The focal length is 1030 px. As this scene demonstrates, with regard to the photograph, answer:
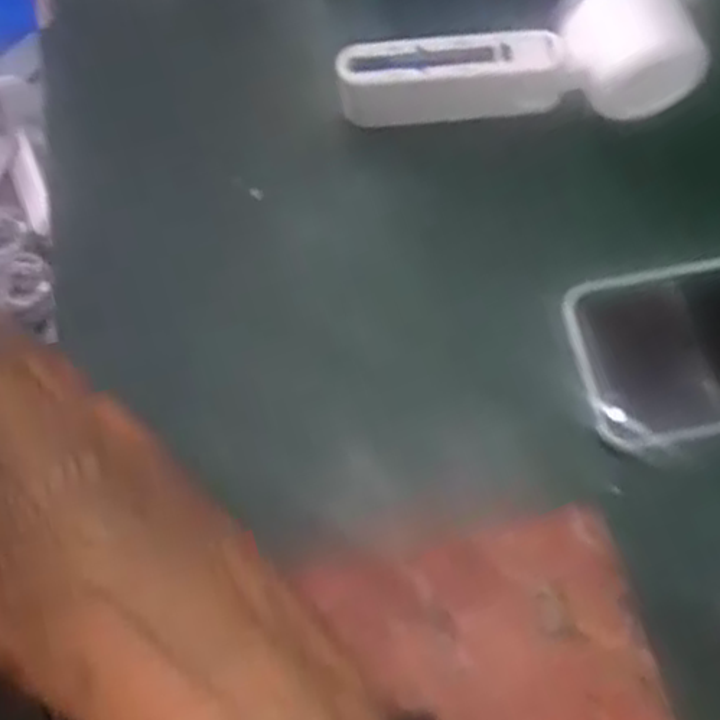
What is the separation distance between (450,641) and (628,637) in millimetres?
61

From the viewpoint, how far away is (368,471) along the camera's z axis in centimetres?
45.5

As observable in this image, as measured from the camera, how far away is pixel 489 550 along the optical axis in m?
0.373

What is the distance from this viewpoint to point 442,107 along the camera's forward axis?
46.4 centimetres

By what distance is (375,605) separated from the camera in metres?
0.366

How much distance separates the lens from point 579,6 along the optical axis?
44.6 centimetres

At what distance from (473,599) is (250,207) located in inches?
7.85

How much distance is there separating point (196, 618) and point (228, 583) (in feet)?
0.044

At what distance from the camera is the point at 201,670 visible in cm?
28.6

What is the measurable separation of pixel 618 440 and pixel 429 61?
7.19 inches

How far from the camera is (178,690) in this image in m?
0.284

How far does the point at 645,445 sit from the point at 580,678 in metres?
0.105

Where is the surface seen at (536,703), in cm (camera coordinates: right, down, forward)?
(5.9, 11.1, 36.1)

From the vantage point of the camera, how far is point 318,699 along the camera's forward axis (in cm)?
28.6

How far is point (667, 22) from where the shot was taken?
43.3cm

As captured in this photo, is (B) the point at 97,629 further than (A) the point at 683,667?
No

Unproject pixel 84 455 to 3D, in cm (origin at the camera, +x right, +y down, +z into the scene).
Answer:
(-7.6, 2.5, 30.1)

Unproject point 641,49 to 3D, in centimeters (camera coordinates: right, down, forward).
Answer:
(12.5, -13.7, 43.5)
